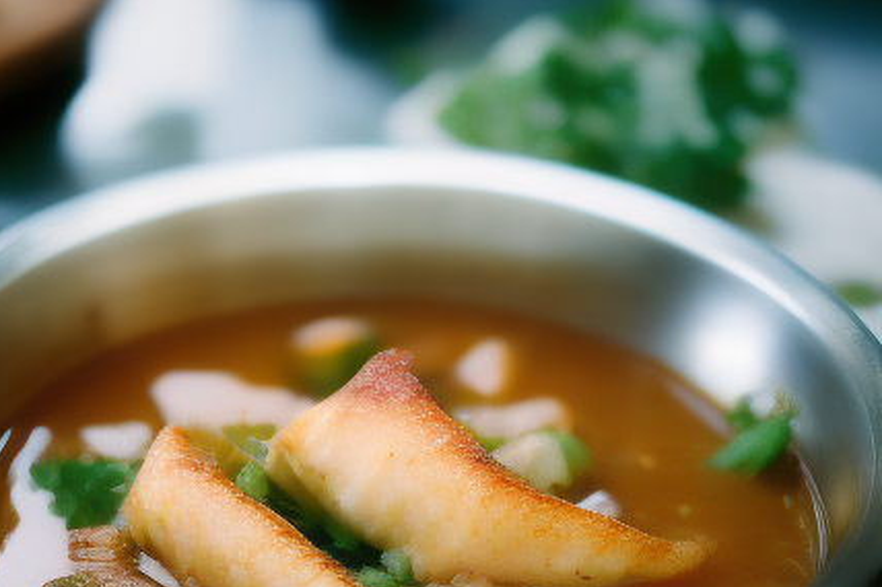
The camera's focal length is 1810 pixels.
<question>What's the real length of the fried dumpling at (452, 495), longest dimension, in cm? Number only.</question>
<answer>8.5</answer>
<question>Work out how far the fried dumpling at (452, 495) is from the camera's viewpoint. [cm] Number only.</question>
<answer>36.2</answer>
